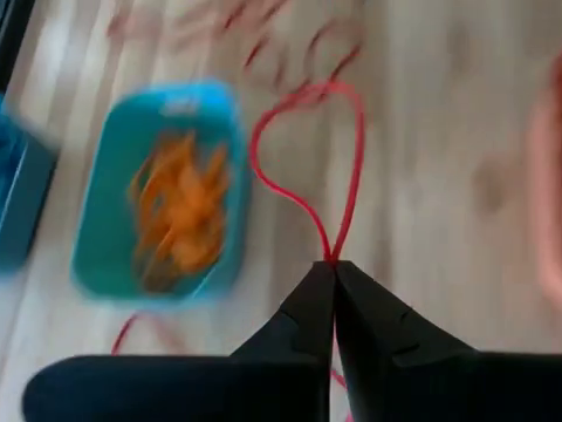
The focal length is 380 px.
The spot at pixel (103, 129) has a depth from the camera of 0.280m.
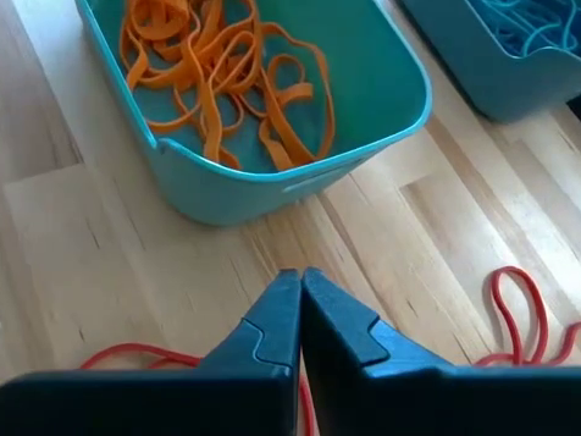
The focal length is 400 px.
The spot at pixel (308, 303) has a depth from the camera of 0.084m.
